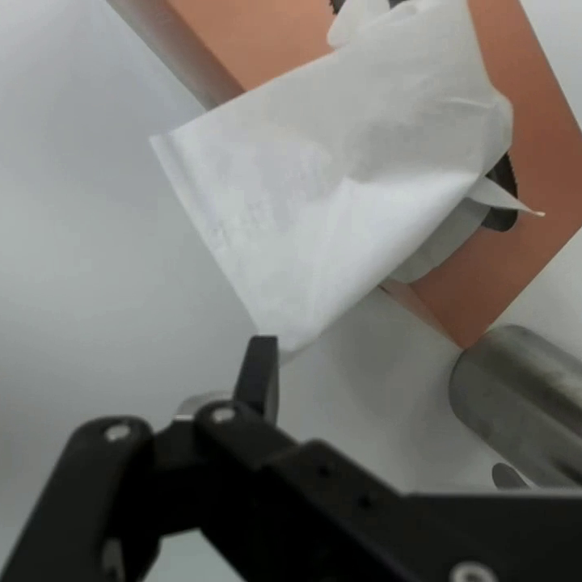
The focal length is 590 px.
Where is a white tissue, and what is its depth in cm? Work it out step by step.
Location: (333, 193)
Endpoints: (209, 250), (487, 76)
Span in the image = sqrt((487 - 209)^2 + (250 - 76)^2) = 328 px
Real span ≈ 9.5 cm
Depth = focal length * real span / span in the image = 590 * 9.5 / 328 = 17.1 cm
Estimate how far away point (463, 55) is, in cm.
16.5
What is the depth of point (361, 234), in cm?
17.5
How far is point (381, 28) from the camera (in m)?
0.16
